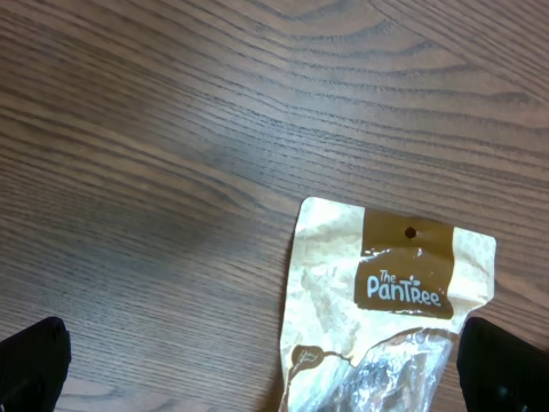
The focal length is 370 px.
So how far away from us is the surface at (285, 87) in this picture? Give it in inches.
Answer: 8.9 in
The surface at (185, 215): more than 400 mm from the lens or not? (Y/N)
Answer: N
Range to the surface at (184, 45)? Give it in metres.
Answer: 0.207 m
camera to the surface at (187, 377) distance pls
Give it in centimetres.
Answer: 25.4 cm
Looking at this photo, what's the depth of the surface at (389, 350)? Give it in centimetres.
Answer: 27.8 cm
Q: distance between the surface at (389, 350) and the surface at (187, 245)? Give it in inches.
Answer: 6.6 in
